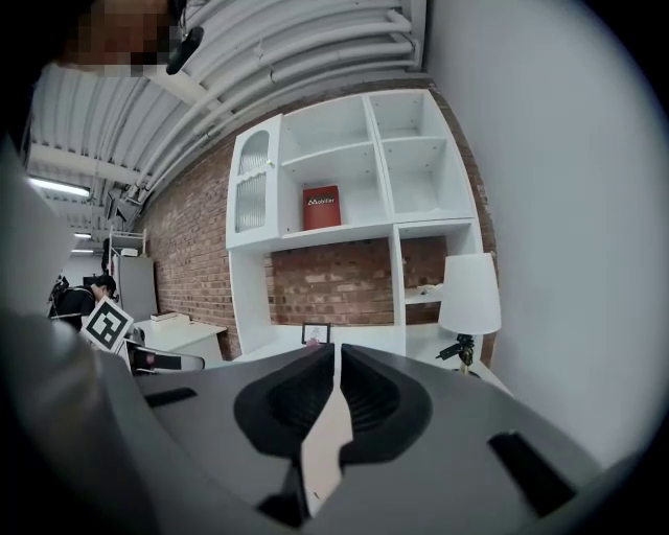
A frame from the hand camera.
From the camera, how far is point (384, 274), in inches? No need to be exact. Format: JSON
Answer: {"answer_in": 31}
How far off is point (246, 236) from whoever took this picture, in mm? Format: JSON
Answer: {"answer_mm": 602}
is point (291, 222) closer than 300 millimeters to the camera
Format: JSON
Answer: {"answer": false}
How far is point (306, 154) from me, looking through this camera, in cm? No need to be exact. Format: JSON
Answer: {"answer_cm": 79}
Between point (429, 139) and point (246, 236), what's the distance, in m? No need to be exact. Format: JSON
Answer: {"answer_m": 0.82}
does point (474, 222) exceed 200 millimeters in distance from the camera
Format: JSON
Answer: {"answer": true}
